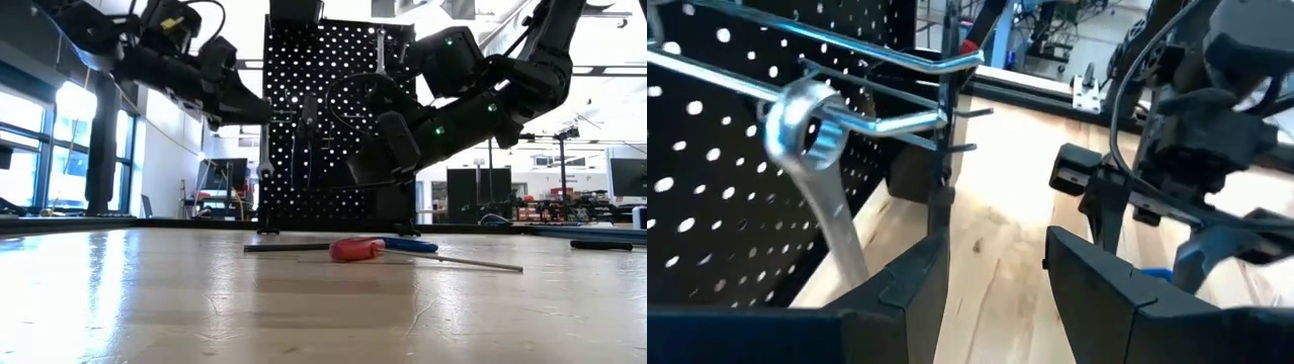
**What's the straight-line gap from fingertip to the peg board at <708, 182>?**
16.5 cm.

